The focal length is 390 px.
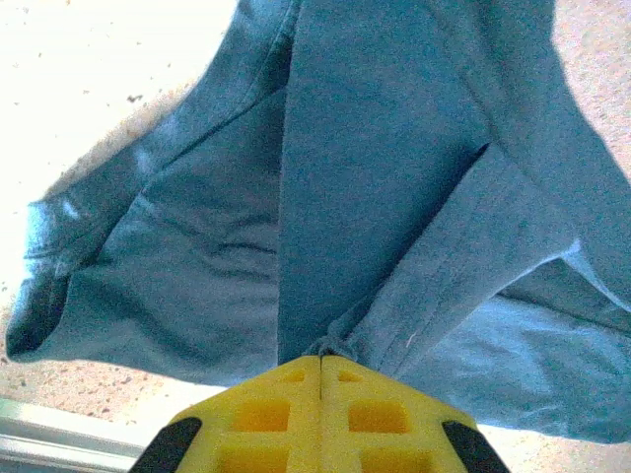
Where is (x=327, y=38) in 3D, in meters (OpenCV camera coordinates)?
(0.005, -0.086, 0.167)

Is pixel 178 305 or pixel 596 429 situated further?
pixel 596 429

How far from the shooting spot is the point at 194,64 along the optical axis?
0.507 ft

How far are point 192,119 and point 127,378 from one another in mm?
123

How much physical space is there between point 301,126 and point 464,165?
101 millimetres

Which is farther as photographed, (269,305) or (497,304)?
(497,304)

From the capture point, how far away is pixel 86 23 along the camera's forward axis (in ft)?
0.446

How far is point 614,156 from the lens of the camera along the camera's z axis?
293mm

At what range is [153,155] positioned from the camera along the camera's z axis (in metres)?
0.157

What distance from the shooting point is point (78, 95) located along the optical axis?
0.462 ft

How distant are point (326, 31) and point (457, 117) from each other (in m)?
0.089

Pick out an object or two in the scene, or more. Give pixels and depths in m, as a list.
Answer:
- cloth (375, 177): 0.184 m

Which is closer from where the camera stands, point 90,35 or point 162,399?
point 90,35

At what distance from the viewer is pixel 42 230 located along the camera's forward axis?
0.470 feet

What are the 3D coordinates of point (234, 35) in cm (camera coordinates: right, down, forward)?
(-3.3, -8.2, 15.7)

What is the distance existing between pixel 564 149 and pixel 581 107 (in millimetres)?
30

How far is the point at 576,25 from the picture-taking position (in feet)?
0.776

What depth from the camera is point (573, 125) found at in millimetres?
261
